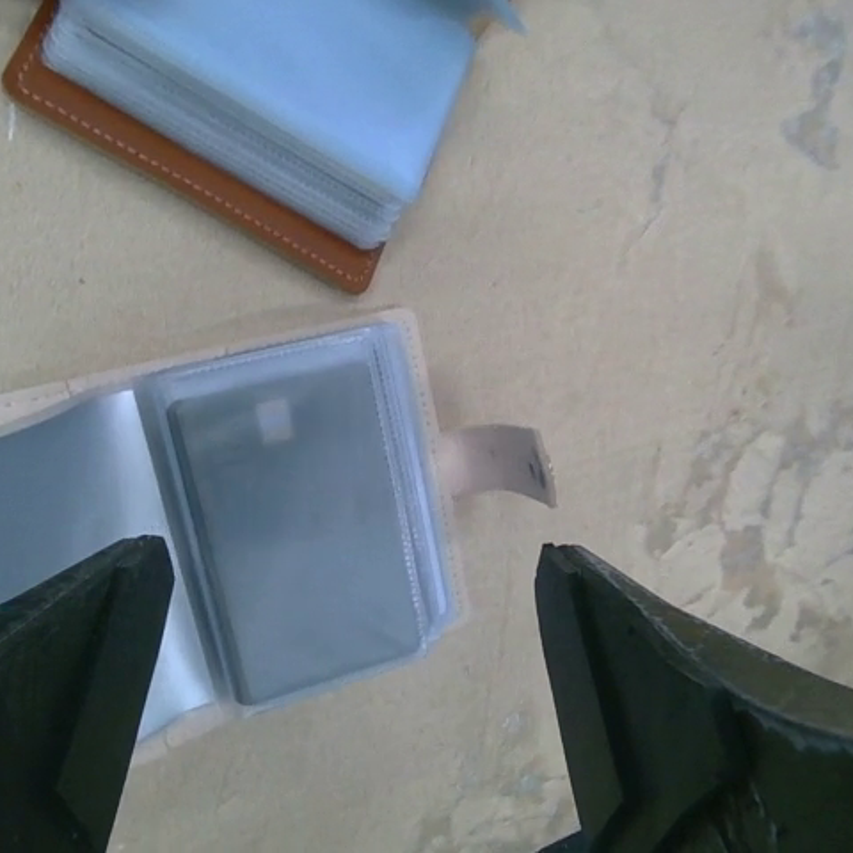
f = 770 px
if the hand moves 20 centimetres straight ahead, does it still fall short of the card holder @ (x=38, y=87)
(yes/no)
no
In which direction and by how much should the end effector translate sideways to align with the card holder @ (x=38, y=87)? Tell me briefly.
Roughly 7.6 centimetres left.
